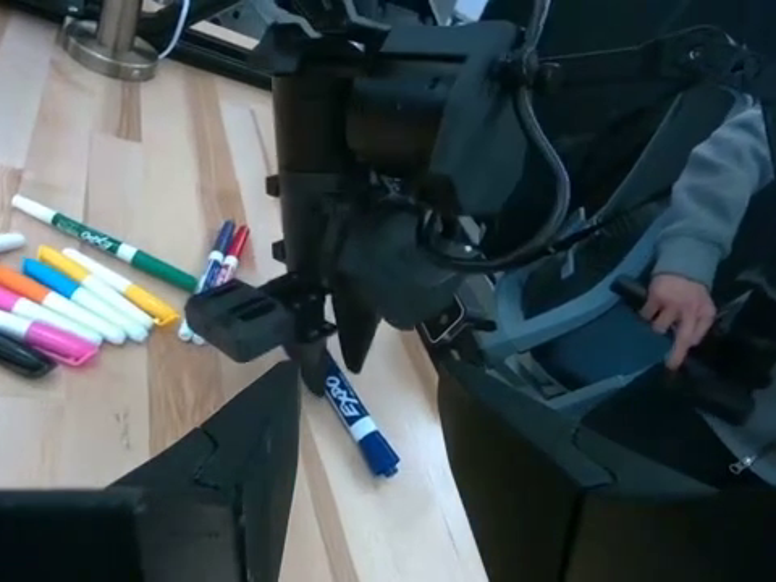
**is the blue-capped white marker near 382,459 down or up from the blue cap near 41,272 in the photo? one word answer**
Down

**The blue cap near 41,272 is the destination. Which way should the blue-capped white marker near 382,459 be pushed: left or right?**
Left

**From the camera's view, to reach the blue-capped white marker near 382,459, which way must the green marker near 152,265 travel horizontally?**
Right

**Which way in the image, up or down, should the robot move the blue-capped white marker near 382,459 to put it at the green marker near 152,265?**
Up

